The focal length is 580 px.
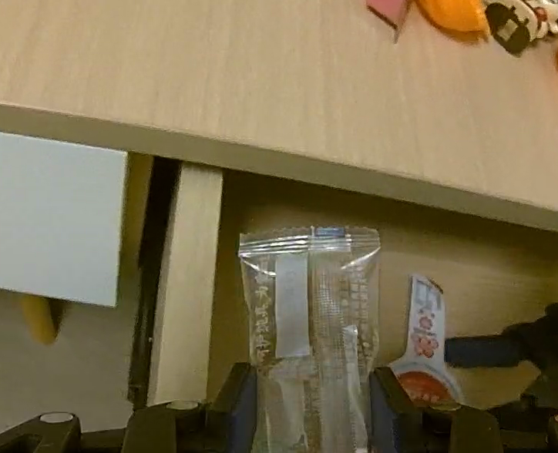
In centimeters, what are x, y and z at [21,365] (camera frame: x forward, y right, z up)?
(86.6, -42.7, -22.4)

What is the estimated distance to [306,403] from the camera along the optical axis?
0.458 feet

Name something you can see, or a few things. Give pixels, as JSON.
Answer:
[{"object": "long clear-wrapped snack bar", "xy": [316, 350]}]

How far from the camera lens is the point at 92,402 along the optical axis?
0.87 meters

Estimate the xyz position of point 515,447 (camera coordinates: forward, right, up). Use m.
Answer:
(0.087, 0.040, -0.037)

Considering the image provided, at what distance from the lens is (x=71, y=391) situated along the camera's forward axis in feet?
2.85

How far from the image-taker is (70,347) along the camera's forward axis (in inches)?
35.71

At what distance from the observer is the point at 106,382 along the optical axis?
0.90m

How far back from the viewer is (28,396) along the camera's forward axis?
2.768 feet

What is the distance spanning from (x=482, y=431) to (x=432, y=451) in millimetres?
11

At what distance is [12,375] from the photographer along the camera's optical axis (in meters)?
0.85

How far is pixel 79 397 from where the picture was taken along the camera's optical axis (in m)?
0.87
